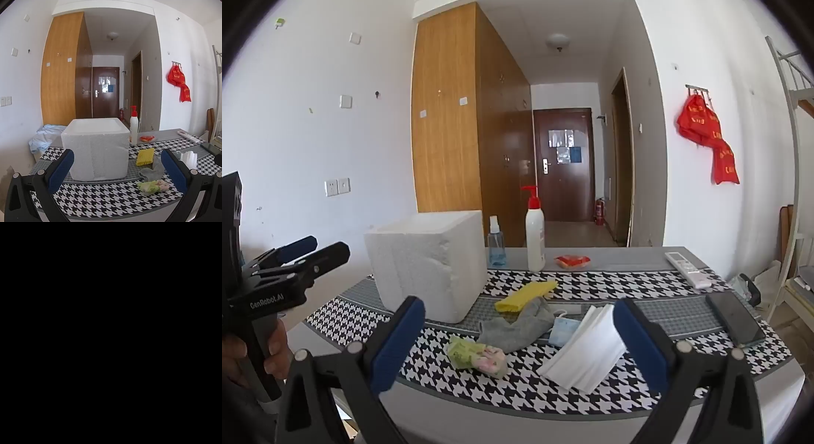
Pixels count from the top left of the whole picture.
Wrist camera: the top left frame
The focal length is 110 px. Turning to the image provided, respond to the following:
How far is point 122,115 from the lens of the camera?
151.69 inches

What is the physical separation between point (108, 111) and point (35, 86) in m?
3.002

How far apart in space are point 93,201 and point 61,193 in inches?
3.82

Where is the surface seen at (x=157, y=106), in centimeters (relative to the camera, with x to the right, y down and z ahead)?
(73.6, -8.8, 155.6)

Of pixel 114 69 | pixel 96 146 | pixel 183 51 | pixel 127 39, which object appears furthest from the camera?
pixel 114 69

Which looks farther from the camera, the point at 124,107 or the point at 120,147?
the point at 124,107

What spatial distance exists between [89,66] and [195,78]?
2676 mm

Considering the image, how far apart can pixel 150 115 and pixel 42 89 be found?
6.158 ft

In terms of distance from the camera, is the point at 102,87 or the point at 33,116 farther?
the point at 102,87

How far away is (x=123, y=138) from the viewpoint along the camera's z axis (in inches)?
10.08

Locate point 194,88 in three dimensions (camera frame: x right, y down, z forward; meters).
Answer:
(1.520, -0.450, 1.442)

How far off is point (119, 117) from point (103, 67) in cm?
198.5

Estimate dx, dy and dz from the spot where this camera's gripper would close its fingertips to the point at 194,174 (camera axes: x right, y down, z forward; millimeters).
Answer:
(57, 3, -77)

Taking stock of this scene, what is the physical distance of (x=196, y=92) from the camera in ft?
4.781

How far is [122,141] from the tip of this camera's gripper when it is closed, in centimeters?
13.6

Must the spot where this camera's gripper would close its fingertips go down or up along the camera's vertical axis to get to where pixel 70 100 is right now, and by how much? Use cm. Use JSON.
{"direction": "up", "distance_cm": 20.2}

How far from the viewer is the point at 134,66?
2.735m

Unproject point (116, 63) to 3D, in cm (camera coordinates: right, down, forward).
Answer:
(20.5, -181.4, 375.9)

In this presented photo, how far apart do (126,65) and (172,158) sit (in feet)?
12.187

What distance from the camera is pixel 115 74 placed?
3.813m

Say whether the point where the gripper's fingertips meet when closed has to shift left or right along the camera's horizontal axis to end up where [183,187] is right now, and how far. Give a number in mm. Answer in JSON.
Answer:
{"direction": "right", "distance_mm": 47}

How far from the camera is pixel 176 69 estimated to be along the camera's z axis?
4.239 feet

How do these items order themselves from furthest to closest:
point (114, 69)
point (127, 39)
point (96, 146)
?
point (114, 69), point (127, 39), point (96, 146)

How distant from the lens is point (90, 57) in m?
2.952

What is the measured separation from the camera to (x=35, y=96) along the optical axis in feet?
3.929

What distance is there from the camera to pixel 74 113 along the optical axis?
1.452m

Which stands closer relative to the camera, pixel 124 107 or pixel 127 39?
pixel 127 39
